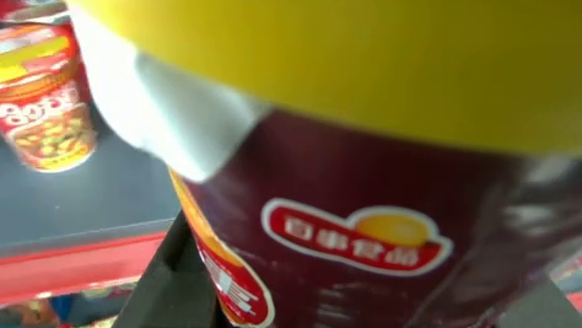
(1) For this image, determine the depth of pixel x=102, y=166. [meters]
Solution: 0.366 m
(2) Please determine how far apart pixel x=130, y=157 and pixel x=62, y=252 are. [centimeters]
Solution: 10.3 cm
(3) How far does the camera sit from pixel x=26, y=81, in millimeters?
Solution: 298 mm
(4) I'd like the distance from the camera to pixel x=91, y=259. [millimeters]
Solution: 317 mm
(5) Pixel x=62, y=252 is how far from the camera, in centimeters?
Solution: 31.1 cm
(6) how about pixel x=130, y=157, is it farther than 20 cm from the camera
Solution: yes
